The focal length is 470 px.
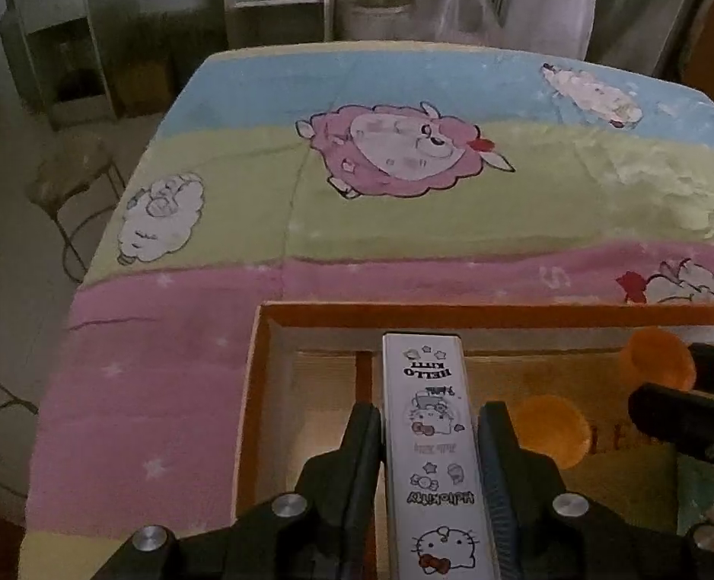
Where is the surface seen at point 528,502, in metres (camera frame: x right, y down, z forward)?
(0.031, 0.040, 0.077)

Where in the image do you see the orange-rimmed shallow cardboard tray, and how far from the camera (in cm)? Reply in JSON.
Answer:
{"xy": [537, 313], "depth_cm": 16.9}

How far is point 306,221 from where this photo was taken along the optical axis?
0.24 m

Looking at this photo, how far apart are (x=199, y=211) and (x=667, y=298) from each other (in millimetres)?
259

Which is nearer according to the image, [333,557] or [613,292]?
[333,557]

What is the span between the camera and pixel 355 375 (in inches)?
7.23

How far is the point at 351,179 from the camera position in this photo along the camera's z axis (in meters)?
0.27

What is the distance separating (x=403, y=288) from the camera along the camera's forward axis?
21.4 cm

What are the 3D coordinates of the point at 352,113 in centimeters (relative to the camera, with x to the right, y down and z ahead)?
(-0.6, -12.3, 31.2)

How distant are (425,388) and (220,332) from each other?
0.11m

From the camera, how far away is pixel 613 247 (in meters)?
0.23

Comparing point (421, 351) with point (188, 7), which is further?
point (188, 7)

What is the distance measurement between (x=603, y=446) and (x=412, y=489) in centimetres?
9.8

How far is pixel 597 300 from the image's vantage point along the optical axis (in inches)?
8.12

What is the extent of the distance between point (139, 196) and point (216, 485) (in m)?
0.18

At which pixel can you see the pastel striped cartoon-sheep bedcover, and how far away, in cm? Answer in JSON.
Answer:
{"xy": [407, 213], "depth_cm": 24.7}

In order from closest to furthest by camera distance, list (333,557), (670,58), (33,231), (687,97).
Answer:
(333,557)
(687,97)
(670,58)
(33,231)

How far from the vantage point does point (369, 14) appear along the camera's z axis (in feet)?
4.50

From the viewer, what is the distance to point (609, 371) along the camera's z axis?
7.06 inches
